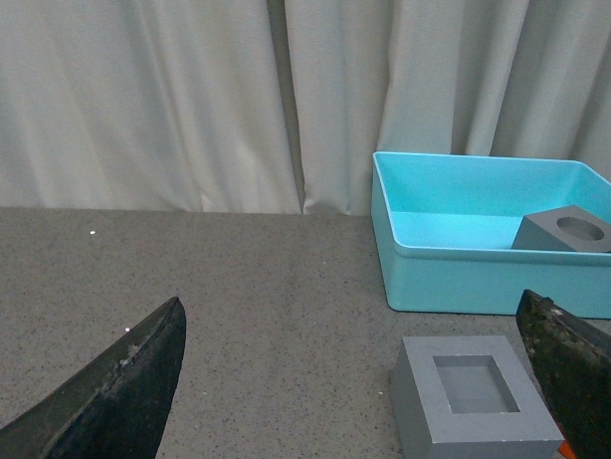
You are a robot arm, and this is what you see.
What is the distance between the camera and the surface at (205, 270)?
0.522 m

What is the distance between the camera and the surface at (96, 245)?
0.561 m

What is the distance between the camera and the surface at (31, 325)?
0.436 m

What is the distance between the camera and the surface at (608, 317)?
0.451 m

What is the distance between the camera and the surface at (244, 101)?
0.549 m

What is the distance between the camera and the surface at (439, 119)?
0.564 m

Guess how far the surface at (312, 64) is from the lens.
0.501 m

How long would a straight line from the surface at (205, 270) to the surface at (439, 119) be?
0.386 m

